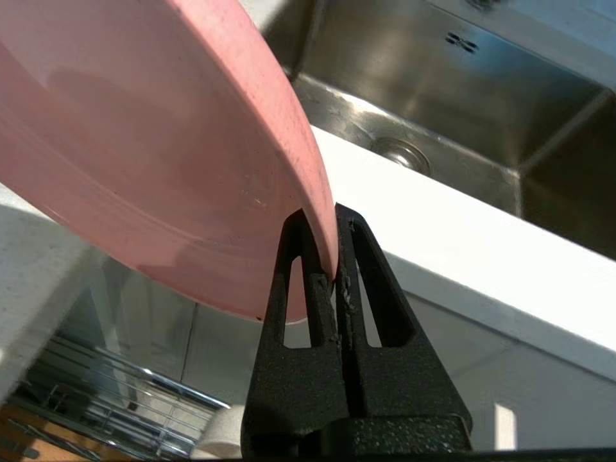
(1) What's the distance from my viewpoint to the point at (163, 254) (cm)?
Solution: Close to 20 cm.
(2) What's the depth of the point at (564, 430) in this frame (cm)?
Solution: 47 cm, roughly.
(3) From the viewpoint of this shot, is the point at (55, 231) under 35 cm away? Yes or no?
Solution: yes
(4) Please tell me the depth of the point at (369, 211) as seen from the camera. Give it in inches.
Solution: 14 in or so.
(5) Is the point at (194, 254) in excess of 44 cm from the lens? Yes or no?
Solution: no
